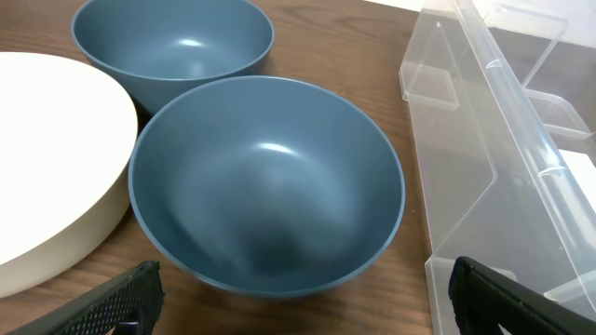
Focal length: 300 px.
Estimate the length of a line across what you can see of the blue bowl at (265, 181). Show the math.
Physical size: about 15.7 cm
Opposite edges: (129, 187), (404, 187)
Size in pixels = 404 - 129 = 275 px
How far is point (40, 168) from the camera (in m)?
0.228
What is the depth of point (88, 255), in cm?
19.5
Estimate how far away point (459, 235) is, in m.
0.186
